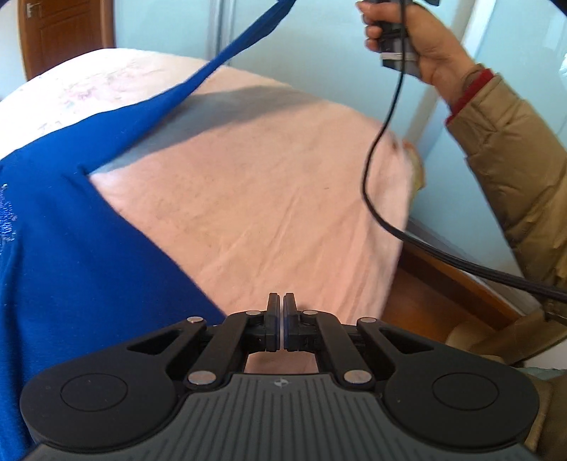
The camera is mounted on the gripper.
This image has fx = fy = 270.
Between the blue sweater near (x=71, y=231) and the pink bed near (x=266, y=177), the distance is 19.4 cm.
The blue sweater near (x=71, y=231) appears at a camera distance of 17.7 cm.
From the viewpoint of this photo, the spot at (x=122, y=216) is 20.2 cm away.
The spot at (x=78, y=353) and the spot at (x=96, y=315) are 3.2 cm apart.
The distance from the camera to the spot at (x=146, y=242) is 19.0 cm.
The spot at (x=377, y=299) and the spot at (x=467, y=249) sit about 83.7 cm from each other.
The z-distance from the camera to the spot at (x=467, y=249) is 77.9 cm.
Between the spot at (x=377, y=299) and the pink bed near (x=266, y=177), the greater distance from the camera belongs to the pink bed near (x=266, y=177).
